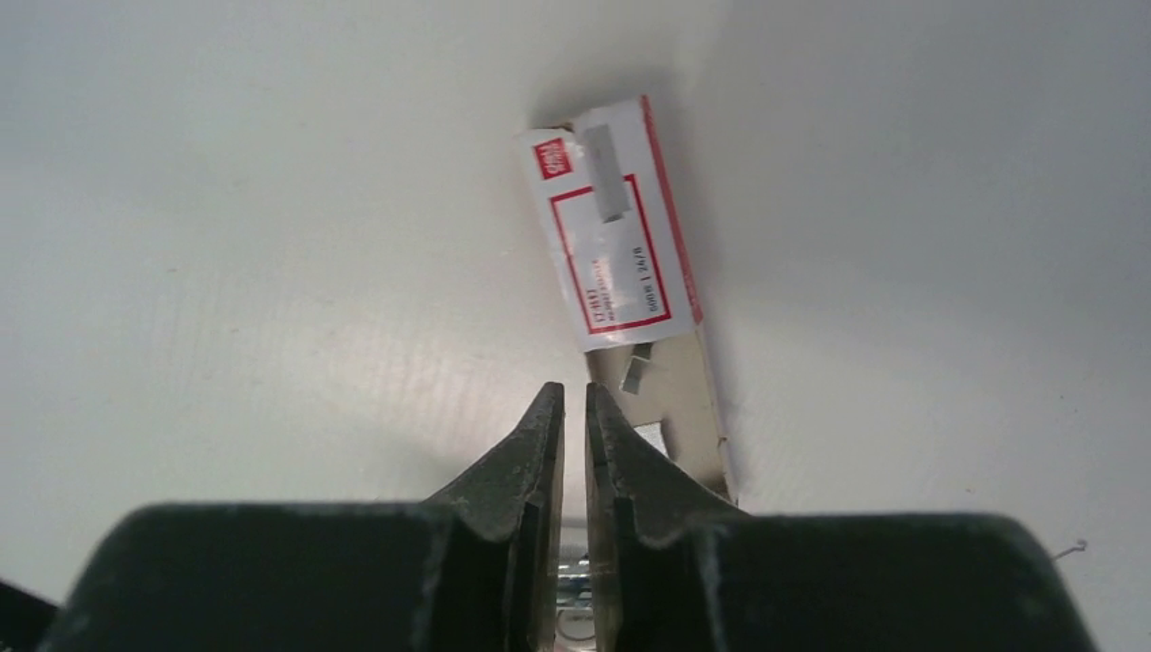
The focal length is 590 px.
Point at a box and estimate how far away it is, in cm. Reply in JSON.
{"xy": [593, 159], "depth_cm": 16.0}
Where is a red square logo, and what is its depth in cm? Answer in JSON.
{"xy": [553, 162], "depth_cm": 16.4}
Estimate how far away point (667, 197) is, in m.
0.164
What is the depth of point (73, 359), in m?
0.230
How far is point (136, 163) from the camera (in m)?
0.201
